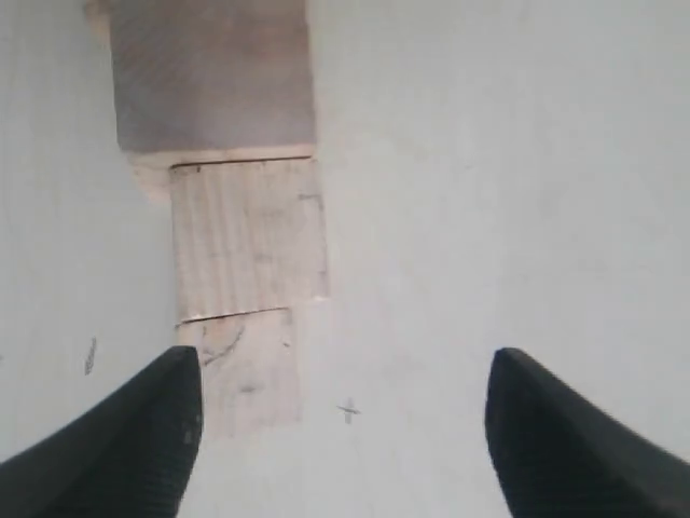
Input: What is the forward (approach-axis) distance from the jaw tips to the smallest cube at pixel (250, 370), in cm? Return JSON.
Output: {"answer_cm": 4.2}
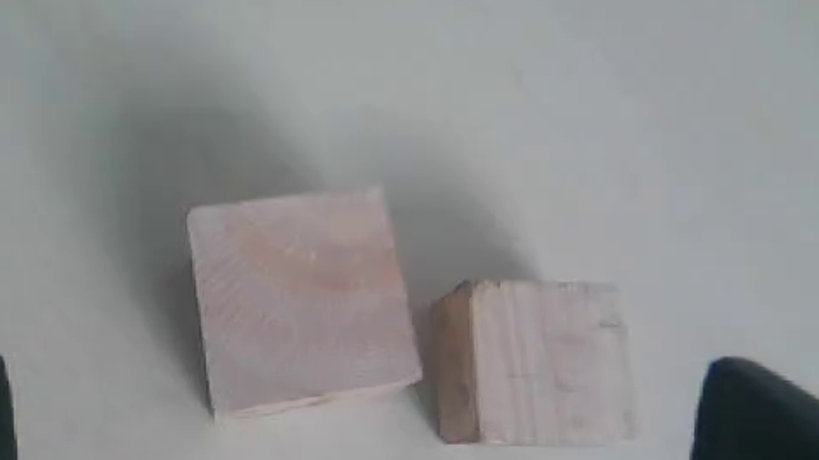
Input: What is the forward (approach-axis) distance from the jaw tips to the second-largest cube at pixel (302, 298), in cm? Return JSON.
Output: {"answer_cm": 11.8}
